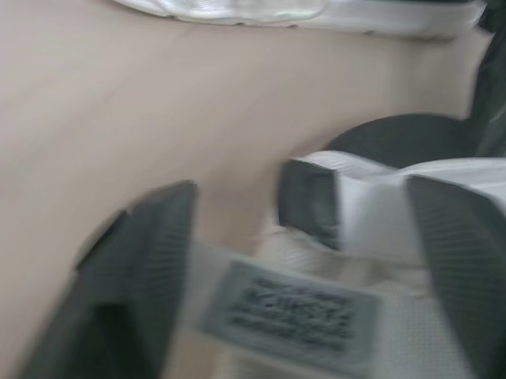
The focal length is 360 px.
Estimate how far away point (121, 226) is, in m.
0.074
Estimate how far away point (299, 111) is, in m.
0.176
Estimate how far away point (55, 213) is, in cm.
12.7
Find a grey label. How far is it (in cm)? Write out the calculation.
Position in the image: (290, 307)
Endpoints: (213, 298), (374, 341)
Apparent span = sqrt((374 - 213)^2 + (341 - 298)^2) = 167 px
Physical span ≈ 3.9 cm
Depth = focal length * physical span / apparent span = 360 * 3.9 / 167 = 8.4 cm
